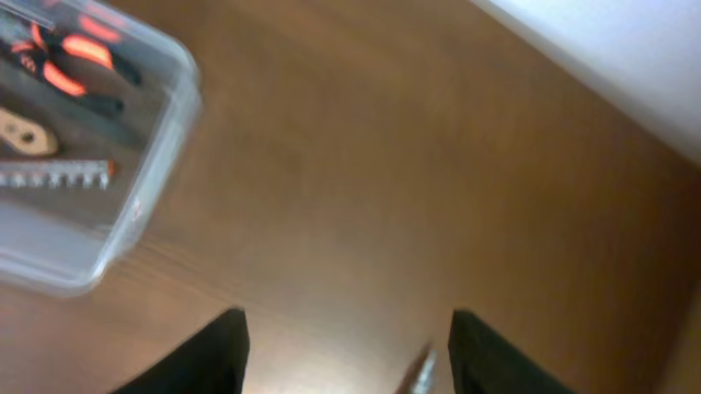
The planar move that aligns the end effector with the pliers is 10 inches to the left and 3 inches up.
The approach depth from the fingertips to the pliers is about 10 inches.
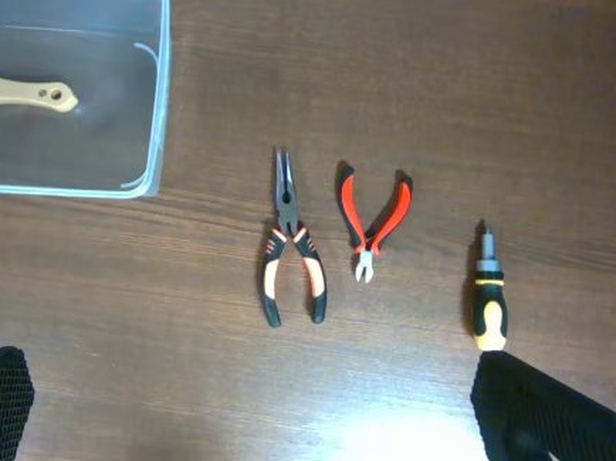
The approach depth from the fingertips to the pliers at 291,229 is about 13 inches.
